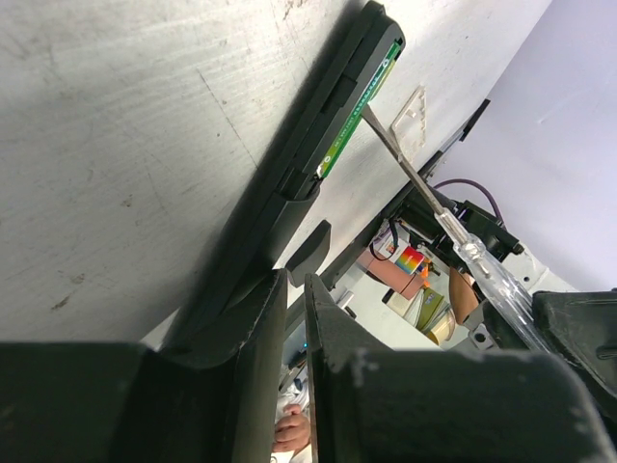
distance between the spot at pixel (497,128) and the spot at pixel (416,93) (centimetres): 58.7
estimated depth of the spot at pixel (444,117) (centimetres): 37.9
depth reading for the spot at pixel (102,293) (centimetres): 8.7
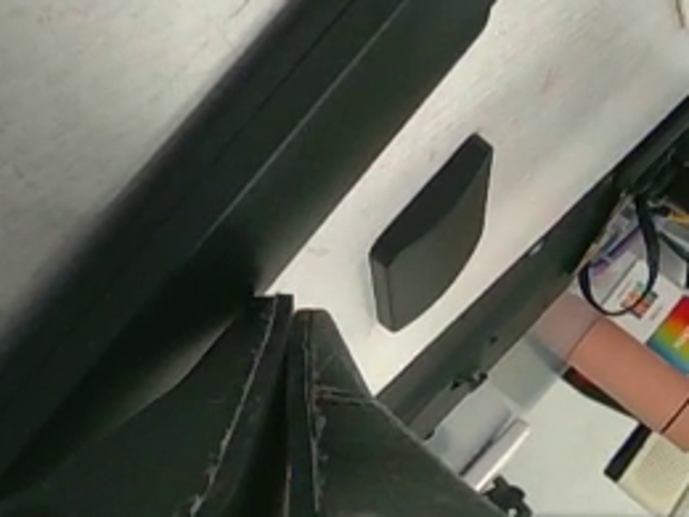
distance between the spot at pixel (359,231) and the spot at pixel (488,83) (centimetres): 4.2
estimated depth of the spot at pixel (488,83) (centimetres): 21.9
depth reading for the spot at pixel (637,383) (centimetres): 93.9
